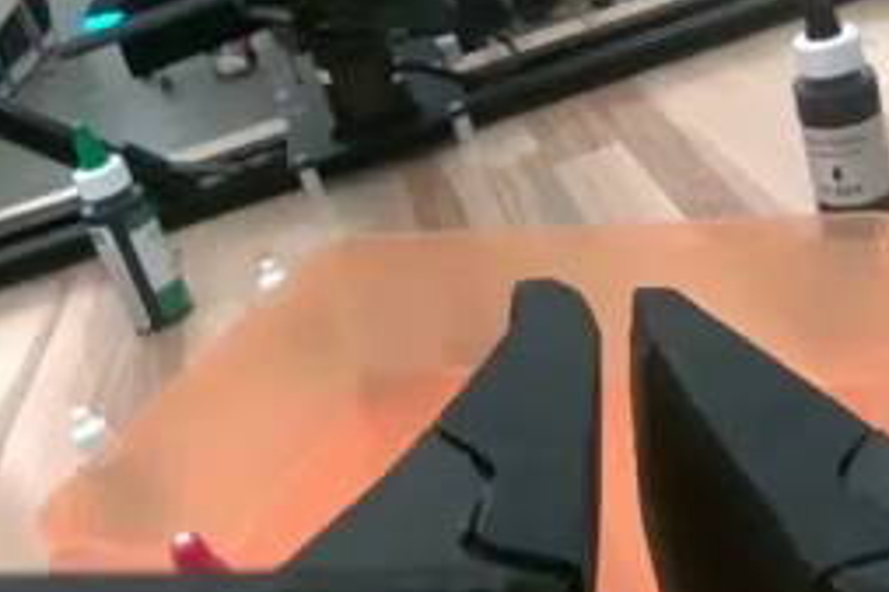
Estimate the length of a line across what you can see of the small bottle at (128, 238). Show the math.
Actual span ≈ 11.7 cm
Edge pixels: (79, 127), (166, 322)
Apparent span = √((166 − 79)² + (322 − 127)²) = 214 px
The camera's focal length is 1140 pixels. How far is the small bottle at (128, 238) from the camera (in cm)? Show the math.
Depth = focal length × actual span / apparent span = 1140 × 11.7 / 214 = 62.3 cm
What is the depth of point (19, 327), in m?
0.685
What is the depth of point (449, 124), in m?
0.765
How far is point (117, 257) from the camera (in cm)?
60.7
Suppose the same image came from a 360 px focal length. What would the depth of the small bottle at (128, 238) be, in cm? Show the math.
Depth = focal length × actual span / apparent span = 360 × 11.7 / 214 = 19.7 cm
